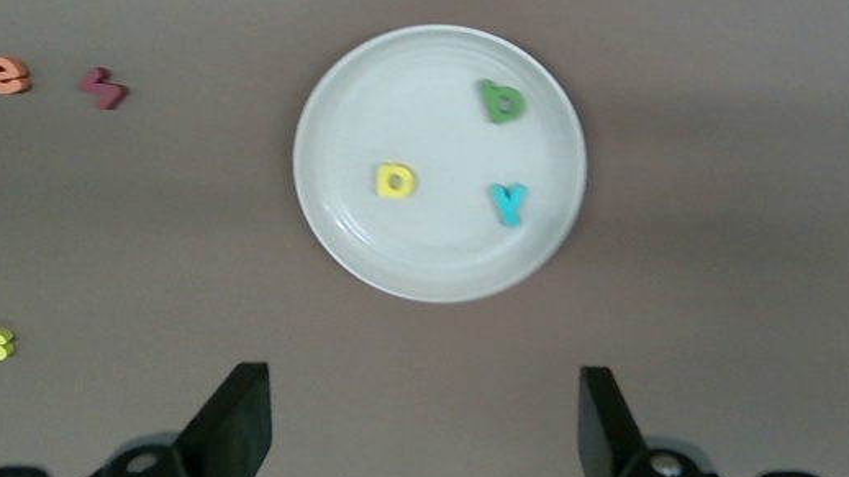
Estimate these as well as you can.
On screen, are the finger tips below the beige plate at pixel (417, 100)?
yes
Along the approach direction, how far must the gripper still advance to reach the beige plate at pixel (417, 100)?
0.289 m
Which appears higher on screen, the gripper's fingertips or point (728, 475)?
the gripper's fingertips
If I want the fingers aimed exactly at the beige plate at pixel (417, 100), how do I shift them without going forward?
left 0.024 m, up 0.067 m
